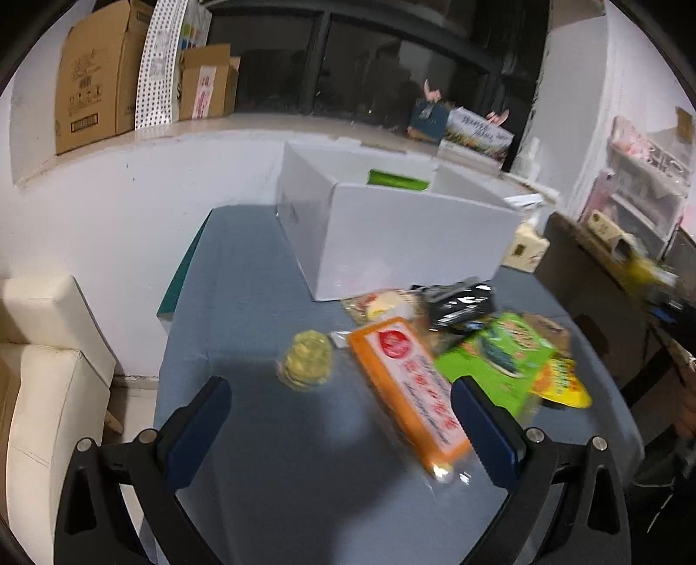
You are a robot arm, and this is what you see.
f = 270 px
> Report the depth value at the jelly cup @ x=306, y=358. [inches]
7.3
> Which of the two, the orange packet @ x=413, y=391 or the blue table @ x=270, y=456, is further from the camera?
orange packet
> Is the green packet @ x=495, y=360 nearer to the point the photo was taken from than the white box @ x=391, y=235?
yes
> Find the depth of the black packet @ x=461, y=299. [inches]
8.8
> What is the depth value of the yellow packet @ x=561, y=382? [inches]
8.1
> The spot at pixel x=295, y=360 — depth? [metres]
0.186
